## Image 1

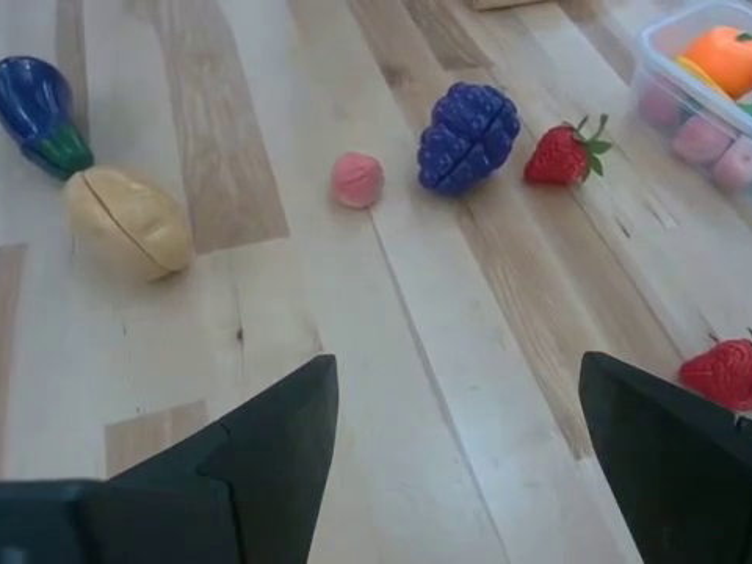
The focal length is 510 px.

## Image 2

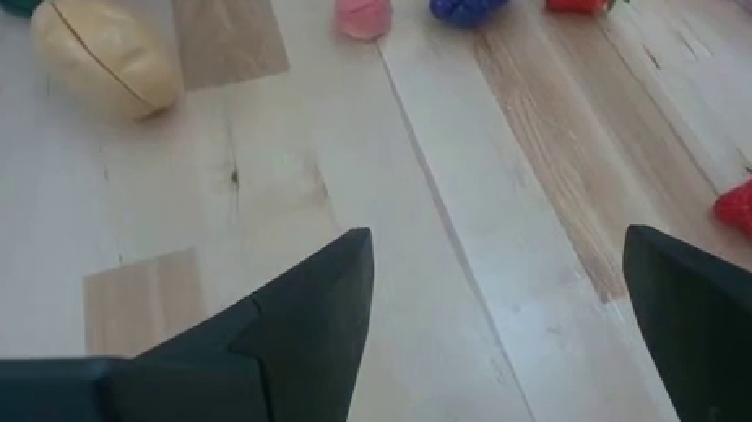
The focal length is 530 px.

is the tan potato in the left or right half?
left
